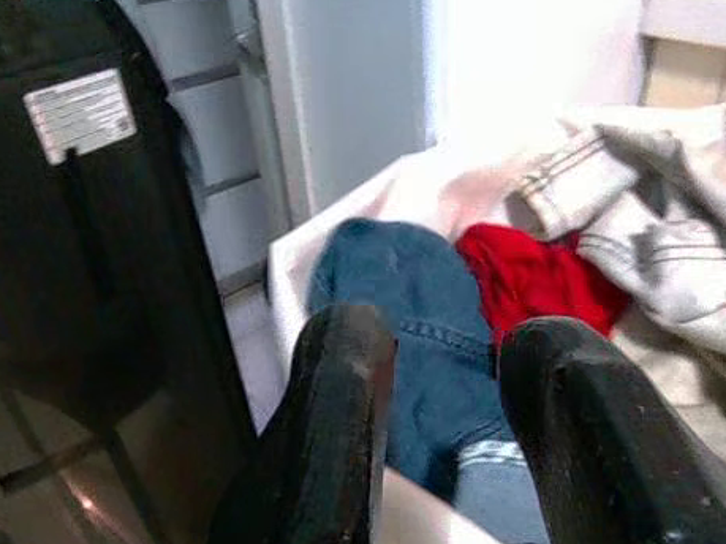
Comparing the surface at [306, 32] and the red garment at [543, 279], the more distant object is the surface at [306, 32].
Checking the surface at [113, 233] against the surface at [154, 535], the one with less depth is the surface at [113, 233].
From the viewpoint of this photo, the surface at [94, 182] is 47 cm away.
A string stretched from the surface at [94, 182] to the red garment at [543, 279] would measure 32 cm.
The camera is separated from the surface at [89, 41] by 44 cm.
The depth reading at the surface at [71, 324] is 50 cm.
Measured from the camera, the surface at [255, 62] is 48 cm away.
